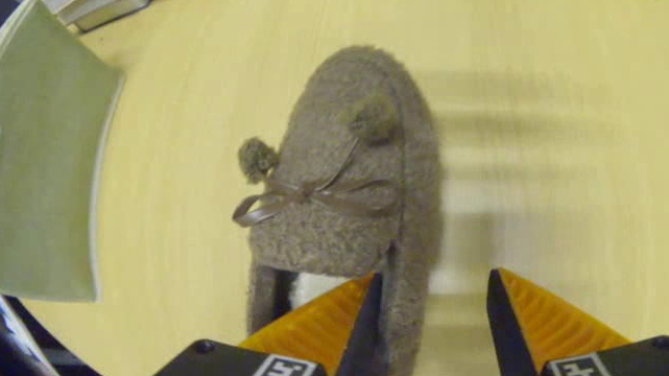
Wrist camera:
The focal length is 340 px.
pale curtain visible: no
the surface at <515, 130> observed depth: 0.191 metres
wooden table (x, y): <590, 106>
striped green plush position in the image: striped green plush not found
